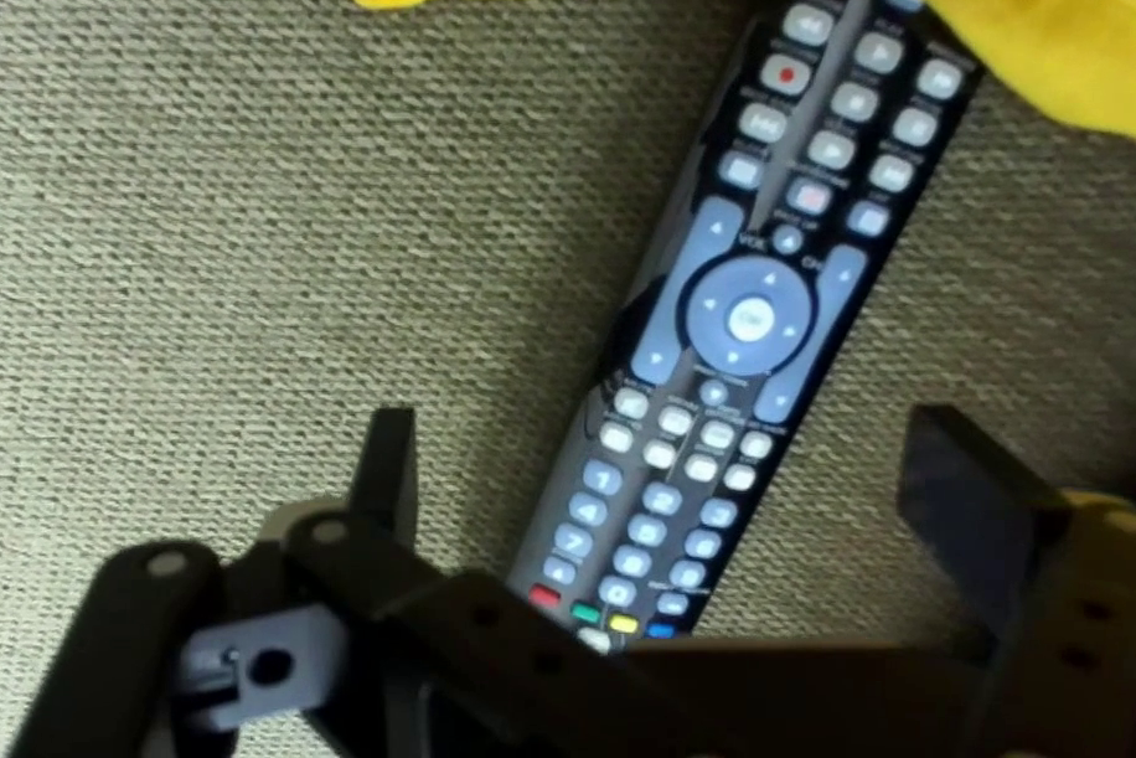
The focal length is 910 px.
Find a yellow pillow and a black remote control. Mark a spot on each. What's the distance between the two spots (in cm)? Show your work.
Yellow pillow: pixel (1120, 0), depth ~ 14.8 cm
Black remote control: pixel (749, 294), depth ~ 19.0 cm
Offset in the image plane ~ 6.7 cm
Depth offset = 19.0 - 14.8 = 4.2 cm
Straight-line distance = sqrt(offset in the image plane**2 + depth offset**2) = sqrt(6.7**2 + 4.2**2) = 7.9 cm
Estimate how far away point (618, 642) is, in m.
0.221
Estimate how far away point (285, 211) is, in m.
0.203
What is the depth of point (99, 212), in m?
0.205
